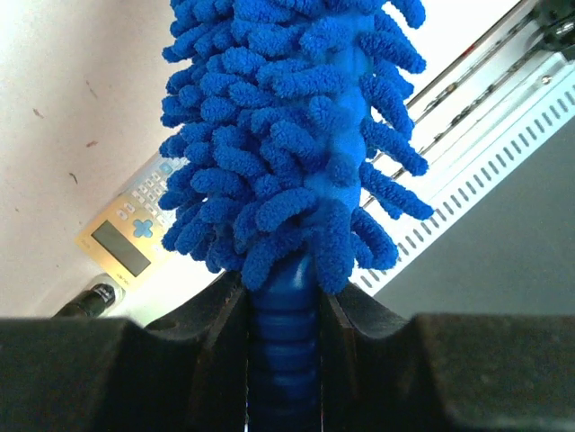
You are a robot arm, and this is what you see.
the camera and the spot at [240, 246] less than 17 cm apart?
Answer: yes
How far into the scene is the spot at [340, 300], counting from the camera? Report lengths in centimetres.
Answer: 9.3
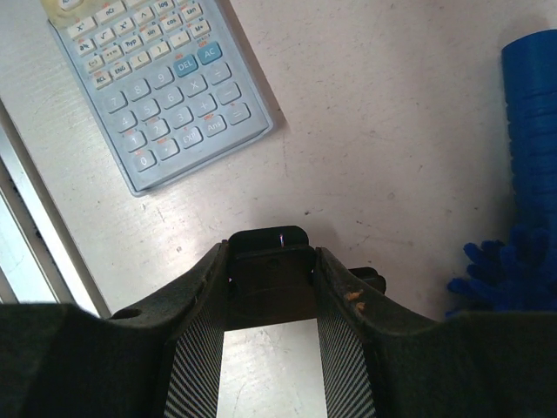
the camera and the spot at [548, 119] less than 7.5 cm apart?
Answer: no
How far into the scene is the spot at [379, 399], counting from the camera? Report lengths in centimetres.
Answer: 6.2
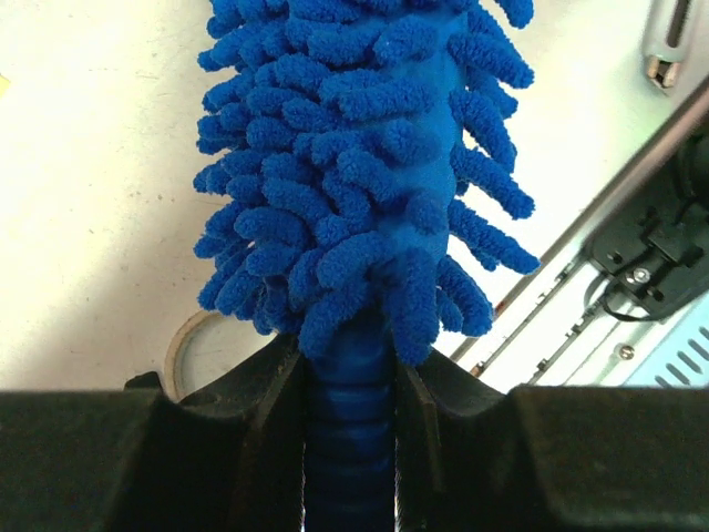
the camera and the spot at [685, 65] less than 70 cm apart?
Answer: yes
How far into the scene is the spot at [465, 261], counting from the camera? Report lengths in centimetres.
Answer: 29.5
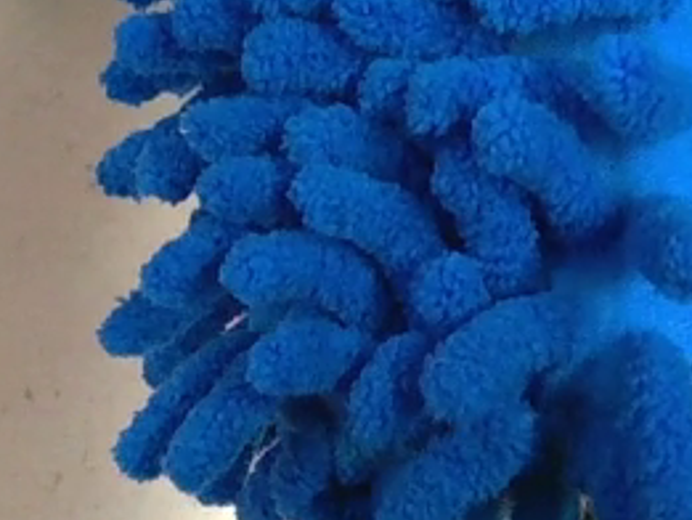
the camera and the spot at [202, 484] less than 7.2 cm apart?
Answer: no
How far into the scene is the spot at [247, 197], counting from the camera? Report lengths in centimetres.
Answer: 11.3
